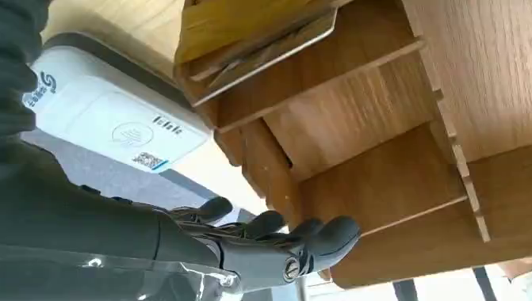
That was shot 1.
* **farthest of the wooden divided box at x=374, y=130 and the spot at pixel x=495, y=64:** The wooden divided box at x=374, y=130
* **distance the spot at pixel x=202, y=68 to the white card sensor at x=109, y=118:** 11.6 cm
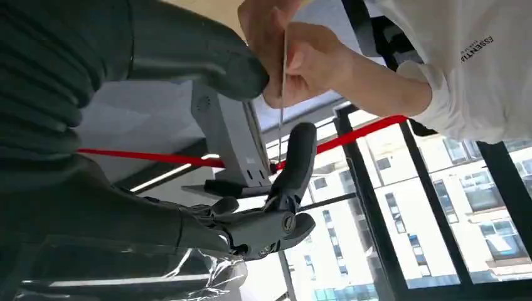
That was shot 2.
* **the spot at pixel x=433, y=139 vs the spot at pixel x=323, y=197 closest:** The spot at pixel x=433, y=139
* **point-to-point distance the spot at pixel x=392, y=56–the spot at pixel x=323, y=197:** 294.4 cm
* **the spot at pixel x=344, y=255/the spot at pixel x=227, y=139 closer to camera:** The spot at pixel x=227, y=139
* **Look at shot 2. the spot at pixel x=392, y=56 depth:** 97.5 cm
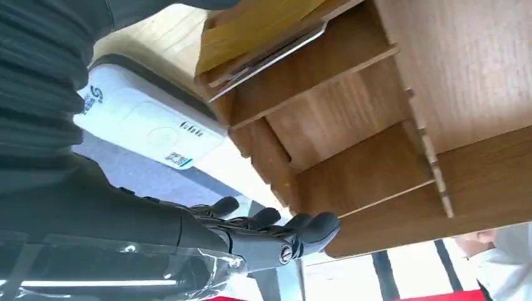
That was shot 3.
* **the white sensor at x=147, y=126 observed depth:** 23.7 cm
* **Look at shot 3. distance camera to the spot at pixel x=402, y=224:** 19.8 cm
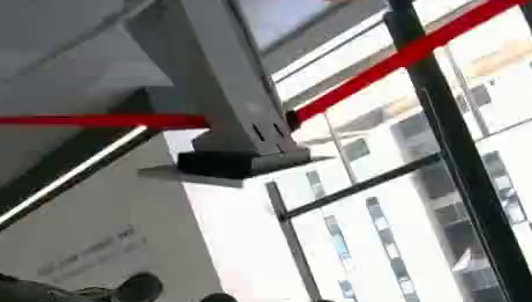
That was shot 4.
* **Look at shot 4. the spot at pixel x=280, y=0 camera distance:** 301.4 cm
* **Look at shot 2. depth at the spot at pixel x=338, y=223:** 352.7 cm
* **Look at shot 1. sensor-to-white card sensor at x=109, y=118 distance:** 23.5 cm
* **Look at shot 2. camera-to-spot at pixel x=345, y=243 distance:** 343.0 cm
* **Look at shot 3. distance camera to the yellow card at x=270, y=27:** 14.4 cm
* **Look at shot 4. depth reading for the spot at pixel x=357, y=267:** 376.3 cm
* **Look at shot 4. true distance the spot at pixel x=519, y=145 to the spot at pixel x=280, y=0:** 166.8 cm
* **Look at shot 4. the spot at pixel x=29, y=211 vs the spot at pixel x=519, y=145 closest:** The spot at pixel x=519, y=145
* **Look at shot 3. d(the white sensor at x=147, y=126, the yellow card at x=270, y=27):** 14.8 cm
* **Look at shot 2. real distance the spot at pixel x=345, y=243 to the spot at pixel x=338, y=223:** 26.0 cm
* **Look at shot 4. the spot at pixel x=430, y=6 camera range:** 349.9 cm
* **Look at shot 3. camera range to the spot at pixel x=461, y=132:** 19.8 cm
